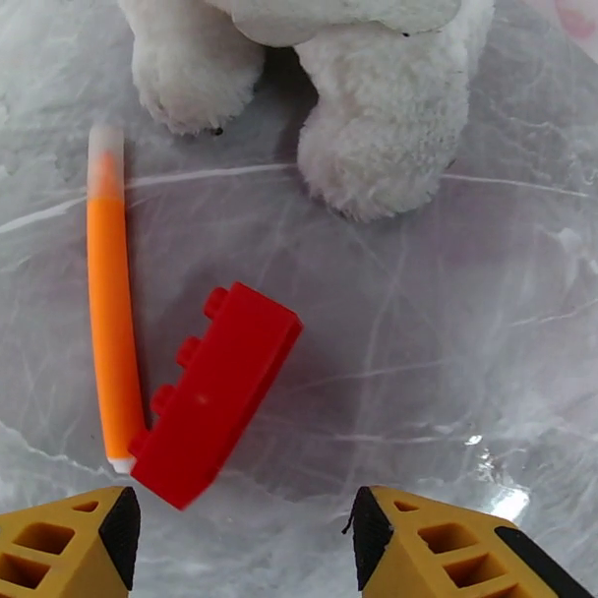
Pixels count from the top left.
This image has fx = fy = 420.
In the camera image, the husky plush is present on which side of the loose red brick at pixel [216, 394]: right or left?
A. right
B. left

A

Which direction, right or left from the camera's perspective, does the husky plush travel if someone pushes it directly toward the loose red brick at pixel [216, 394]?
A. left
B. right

A

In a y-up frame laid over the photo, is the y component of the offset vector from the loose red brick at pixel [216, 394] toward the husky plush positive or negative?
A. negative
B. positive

B

